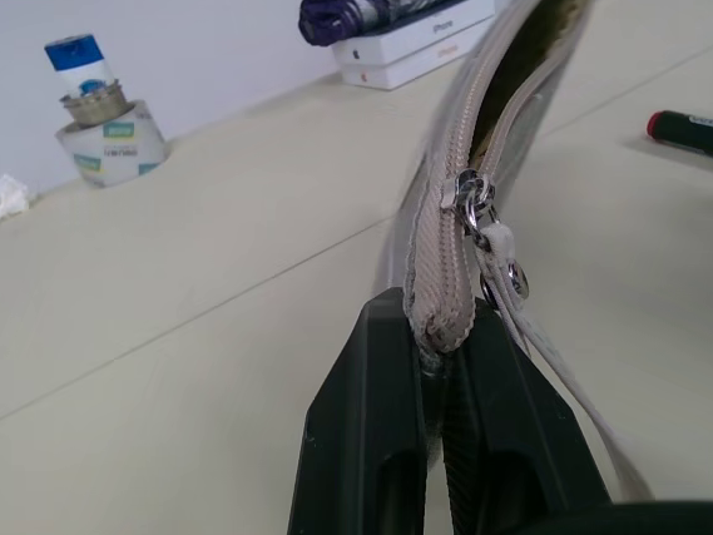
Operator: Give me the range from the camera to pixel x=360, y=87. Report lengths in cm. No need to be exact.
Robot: 56 cm.
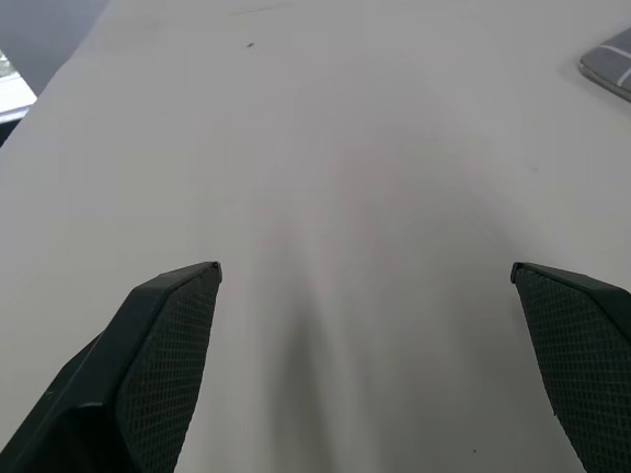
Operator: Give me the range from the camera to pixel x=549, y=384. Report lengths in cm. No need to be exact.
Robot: 8 cm.
